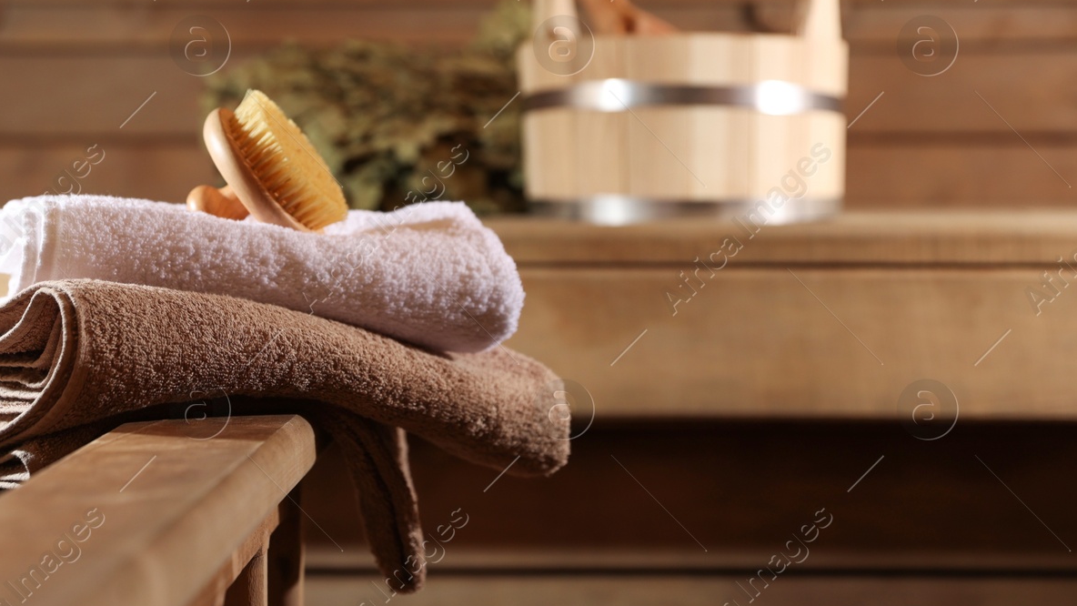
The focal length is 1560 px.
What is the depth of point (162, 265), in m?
0.829
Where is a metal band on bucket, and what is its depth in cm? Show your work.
Position in the image: (684, 96)
Endpoints: (527, 96), (840, 99)
Span in the image = sqrt((840 - 527)^2 + (99 - 96)^2) = 313 px
True span: about 26.2 cm
Distance from the camera = focal length * true span / span in the image = 1560 * 26.2 / 313 = 130.6 cm
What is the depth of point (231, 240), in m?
0.833
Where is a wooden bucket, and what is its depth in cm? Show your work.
Position in the image: (687, 109)
Endpoints: (524, 124), (844, 92)
Span in the image = sqrt((844 - 524)^2 + (124 - 92)^2) = 322 px
True span: about 27.1 cm
Distance from the camera = focal length * true span / span in the image = 1560 * 27.1 / 322 = 131.3 cm
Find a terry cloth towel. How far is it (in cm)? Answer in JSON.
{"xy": [224, 361], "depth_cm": 79.7}
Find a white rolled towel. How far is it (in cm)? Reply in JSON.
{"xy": [275, 266], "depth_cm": 83.8}
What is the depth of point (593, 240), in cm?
128.5
